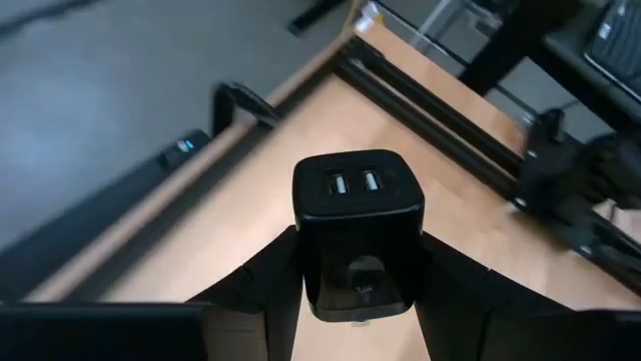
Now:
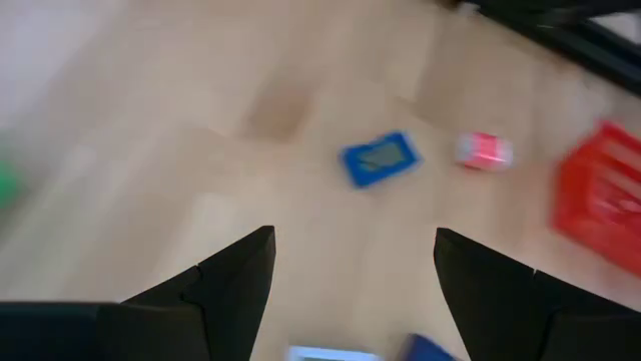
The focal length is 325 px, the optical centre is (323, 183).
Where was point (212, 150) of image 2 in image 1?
out of view
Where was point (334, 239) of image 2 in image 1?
out of view
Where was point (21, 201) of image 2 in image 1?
out of view
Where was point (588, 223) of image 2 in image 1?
out of view
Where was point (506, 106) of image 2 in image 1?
out of view
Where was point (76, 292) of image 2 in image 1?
out of view
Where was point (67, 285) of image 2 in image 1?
out of view
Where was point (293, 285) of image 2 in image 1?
out of view
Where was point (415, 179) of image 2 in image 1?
out of view
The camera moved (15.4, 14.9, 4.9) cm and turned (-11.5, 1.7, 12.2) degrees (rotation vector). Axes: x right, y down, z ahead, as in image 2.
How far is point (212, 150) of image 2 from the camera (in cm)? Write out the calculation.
Match in image 1: out of view, so can't triangulate
Depth ≈ 26.1 cm
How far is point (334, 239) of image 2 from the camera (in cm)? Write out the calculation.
Match in image 1: out of view, so can't triangulate
Depth ≈ 26.3 cm
